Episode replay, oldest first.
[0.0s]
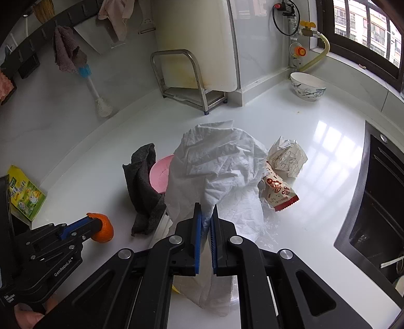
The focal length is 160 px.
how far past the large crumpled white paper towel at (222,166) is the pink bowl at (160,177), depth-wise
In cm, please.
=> 15.4
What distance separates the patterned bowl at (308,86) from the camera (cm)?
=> 32.3
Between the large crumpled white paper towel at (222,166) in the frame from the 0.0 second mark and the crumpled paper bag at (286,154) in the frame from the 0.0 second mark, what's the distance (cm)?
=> 16.0
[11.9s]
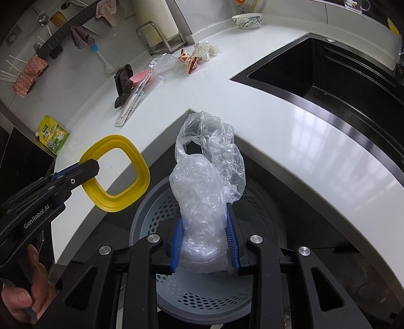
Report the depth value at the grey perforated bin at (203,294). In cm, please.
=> 24.9
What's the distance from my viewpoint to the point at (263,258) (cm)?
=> 5.9
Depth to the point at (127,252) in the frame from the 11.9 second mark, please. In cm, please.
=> 6.8
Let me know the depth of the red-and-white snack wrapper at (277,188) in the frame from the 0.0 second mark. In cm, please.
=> 19.4
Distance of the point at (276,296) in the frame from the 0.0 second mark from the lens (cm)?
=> 4.8
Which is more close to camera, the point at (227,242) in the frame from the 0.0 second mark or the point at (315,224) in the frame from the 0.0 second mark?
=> point at (227,242) in the frame from the 0.0 second mark
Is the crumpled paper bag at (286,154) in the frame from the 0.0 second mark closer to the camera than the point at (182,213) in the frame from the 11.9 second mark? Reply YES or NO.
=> NO
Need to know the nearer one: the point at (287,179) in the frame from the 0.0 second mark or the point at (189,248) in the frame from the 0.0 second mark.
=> point at (189,248) in the frame from the 0.0 second mark
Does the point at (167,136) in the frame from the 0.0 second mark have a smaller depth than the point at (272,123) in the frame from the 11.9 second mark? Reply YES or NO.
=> NO
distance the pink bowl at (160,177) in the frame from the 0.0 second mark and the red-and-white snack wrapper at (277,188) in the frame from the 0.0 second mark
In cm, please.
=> 18.6
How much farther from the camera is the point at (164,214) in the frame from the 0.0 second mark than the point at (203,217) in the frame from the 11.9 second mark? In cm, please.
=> 12.4
